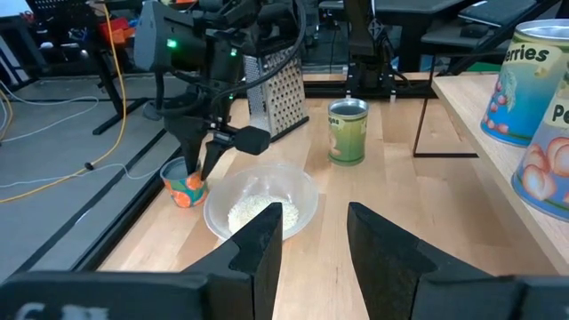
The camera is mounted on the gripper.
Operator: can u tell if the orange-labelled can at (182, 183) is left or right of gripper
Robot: left
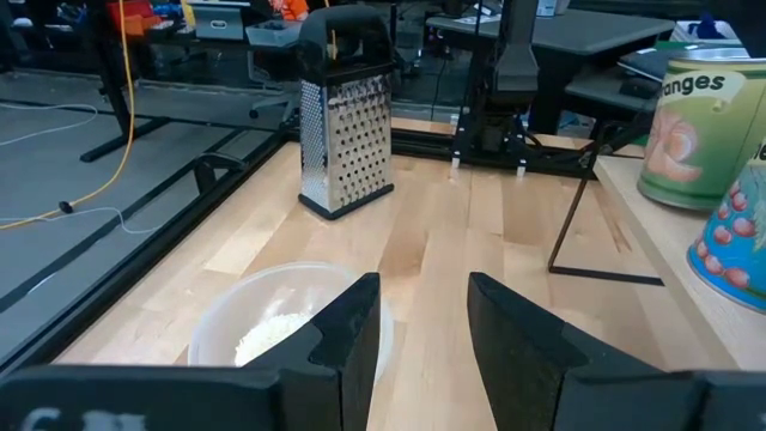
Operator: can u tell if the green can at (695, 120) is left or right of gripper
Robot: right
